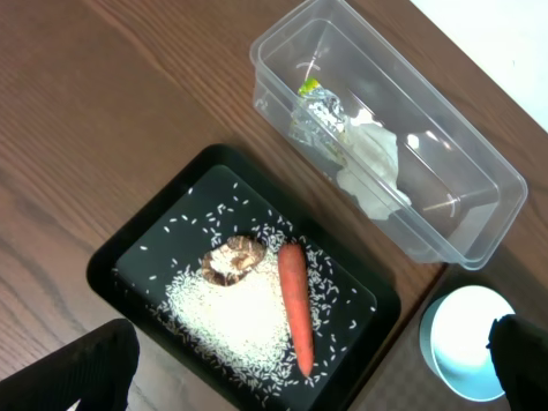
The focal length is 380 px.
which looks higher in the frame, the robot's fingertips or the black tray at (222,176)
The black tray at (222,176).

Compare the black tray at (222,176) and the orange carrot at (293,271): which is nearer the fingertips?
The orange carrot.

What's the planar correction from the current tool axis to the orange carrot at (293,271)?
Left: 2.3 cm, down: 16.2 cm.

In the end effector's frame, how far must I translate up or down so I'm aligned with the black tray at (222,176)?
Down: 8.4 cm.

